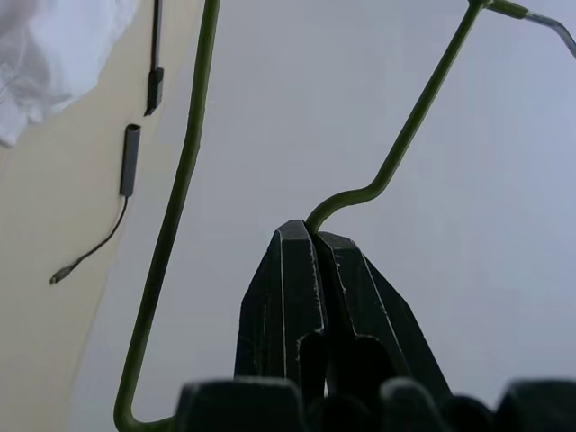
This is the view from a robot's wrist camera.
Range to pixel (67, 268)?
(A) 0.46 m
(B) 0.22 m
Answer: A
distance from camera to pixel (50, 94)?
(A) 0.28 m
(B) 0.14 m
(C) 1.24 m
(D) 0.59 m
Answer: A
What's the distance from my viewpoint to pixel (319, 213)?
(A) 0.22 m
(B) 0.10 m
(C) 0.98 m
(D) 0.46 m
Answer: B
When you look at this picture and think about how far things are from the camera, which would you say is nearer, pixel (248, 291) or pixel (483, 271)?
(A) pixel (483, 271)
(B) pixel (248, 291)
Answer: B
